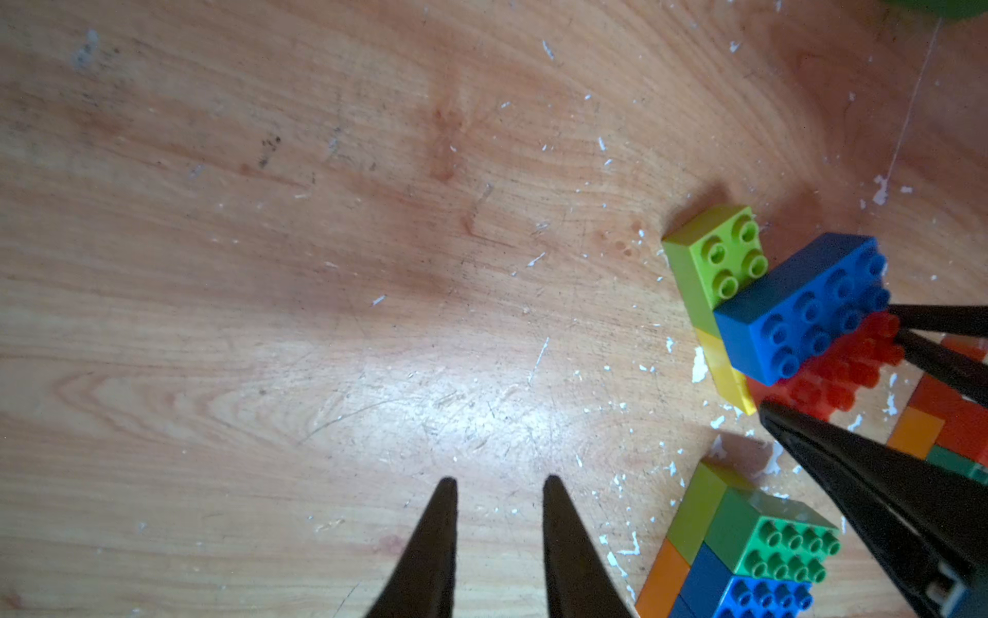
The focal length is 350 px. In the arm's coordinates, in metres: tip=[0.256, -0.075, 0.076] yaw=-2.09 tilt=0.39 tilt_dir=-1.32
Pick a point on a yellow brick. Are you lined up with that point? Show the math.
Yellow brick: at (726, 380)
Spot straight below the gripper: (460, 393)
Error right in the picture ≈ 0.136 m
Error up in the picture ≈ -0.005 m, after correcting for the viewing angle (in raw pixels, the point is above the landing spot)
Picture right, in the arm's axes = (cos(yaw), sin(yaw)) = (cos(-2.09), sin(-2.09)) = (-0.496, -0.868)
Picture up, in the arm's axes = (-sin(yaw), cos(yaw)) = (0.868, -0.496)
Move = error right × picture right + error up × picture up = 0.136 × (-0.496, -0.868) + (-0.005) × (0.868, -0.496) = (-0.072, -0.116) m
Goal = tip + move = (0.256, -0.075) + (-0.072, -0.116) = (0.184, -0.191) m
Distance to move = √((-0.072)² + (-0.116)²) = 0.137 m
Lined up (within 0.02 m)? 0.137 ≥ 0.02, so no
